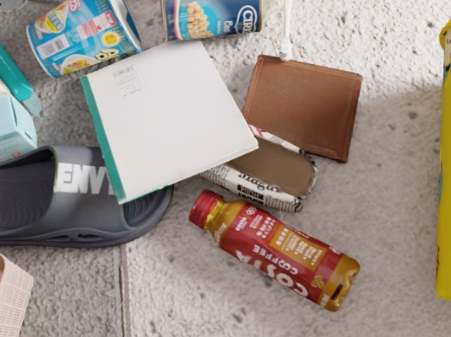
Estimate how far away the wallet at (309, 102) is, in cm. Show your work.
Endpoints: (245, 97), (355, 121)
True span ≈ 12.3 cm
Span in the image = √((355 - 245)² + (121 - 97)²) = 113 px
Focal length ≈ 770 px
Depth = focal length · true span / span in the image = 770 · 12.3 / 113 = 83.8 cm
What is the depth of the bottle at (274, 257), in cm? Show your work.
Endpoints: (193, 204), (349, 289)
True span ≈ 18.1 cm
Span in the image = √((349 - 193)² + (289 - 204)²) = 178 px
Depth = focal length · true span / span in the image = 770 · 18.1 / 178 = 78.3 cm
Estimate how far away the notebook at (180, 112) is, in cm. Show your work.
Endpoints: (101, 155), (235, 100)
True span ≈ 15.5 cm
Span in the image = √((235 - 101)² + (155 - 100)²) = 145 px
Depth = focal length · true span / span in the image = 770 · 15.5 / 145 = 82.3 cm
